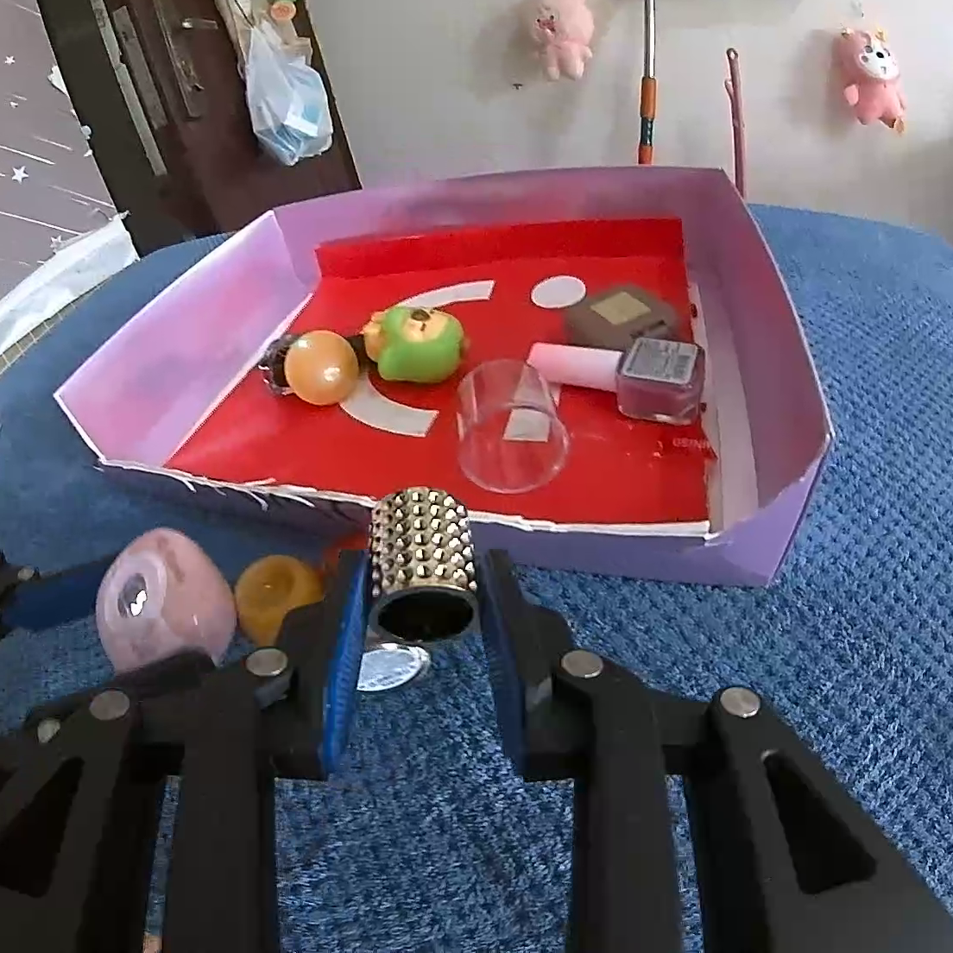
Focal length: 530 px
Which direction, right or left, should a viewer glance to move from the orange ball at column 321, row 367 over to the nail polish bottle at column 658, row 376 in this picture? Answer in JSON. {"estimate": "right"}
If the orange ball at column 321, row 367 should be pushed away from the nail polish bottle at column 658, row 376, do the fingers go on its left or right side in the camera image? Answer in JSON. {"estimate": "right"}
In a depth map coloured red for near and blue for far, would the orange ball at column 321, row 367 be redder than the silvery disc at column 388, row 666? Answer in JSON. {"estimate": "no"}
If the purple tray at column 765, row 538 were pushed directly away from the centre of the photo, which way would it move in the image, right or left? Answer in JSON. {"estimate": "right"}
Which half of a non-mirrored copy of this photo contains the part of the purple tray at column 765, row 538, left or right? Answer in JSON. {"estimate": "right"}
